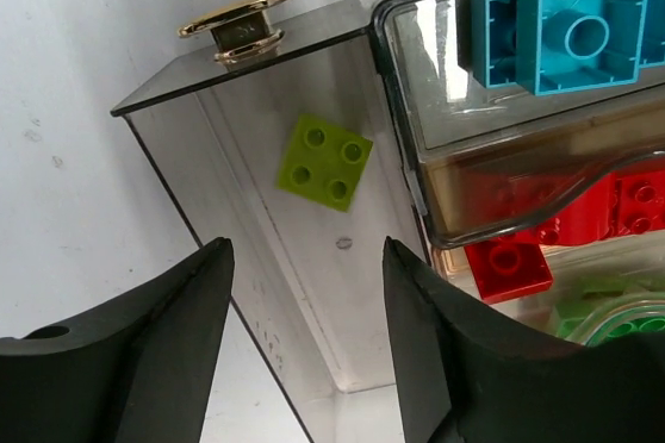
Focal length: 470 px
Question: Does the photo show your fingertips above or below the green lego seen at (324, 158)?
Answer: below

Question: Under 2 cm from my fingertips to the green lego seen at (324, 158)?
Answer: no

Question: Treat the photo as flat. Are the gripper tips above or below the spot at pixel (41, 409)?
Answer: above

